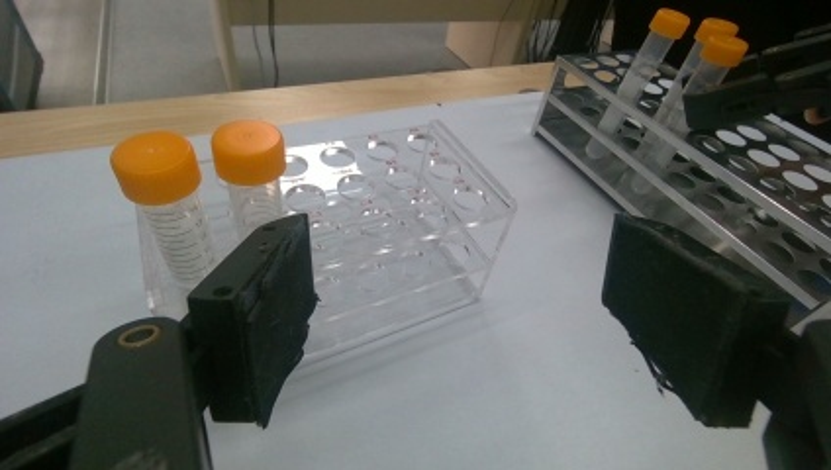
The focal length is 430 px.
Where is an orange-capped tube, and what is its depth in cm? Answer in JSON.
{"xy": [245, 141], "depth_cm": 12.6}
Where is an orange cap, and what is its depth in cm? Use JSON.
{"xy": [153, 163], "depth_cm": 11.4}
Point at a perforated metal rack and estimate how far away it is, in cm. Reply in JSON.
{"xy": [739, 190], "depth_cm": 24.3}
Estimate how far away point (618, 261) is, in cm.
9.5
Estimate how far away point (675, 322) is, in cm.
7.8
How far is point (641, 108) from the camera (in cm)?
29.4
